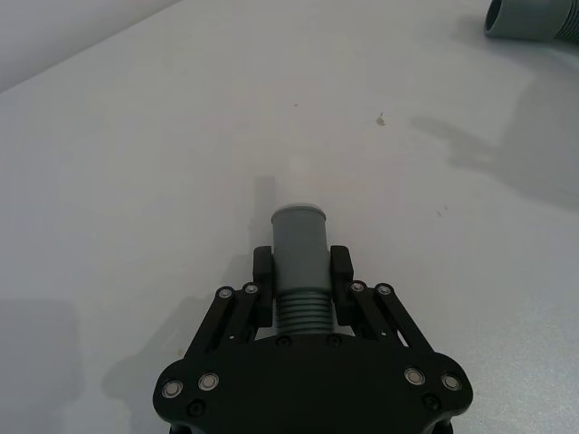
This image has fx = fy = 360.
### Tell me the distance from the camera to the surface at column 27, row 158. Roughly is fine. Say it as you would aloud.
One hundred seventy-seven millimetres

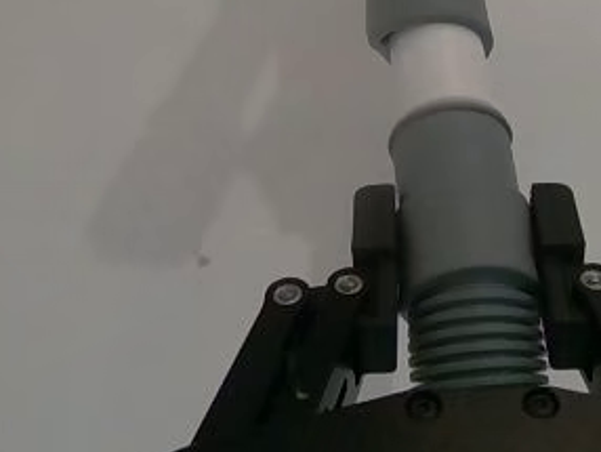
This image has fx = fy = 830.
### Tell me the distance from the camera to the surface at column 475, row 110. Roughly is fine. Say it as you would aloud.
One hundred seventy millimetres

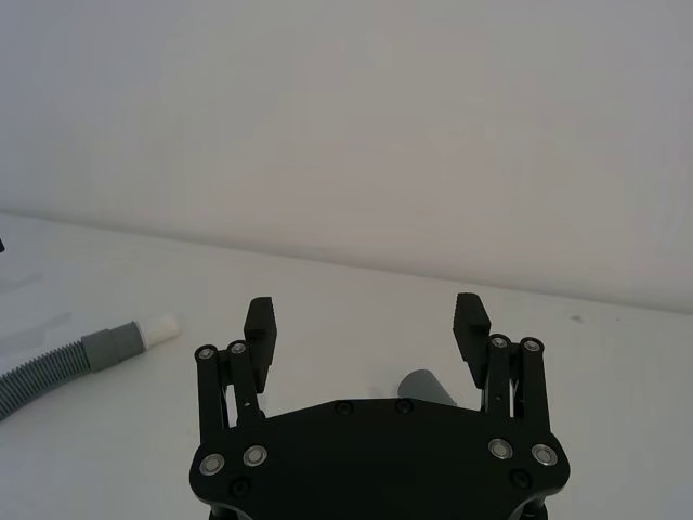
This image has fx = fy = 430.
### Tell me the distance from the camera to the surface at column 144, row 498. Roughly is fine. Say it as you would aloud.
Two hundred thirty-seven millimetres

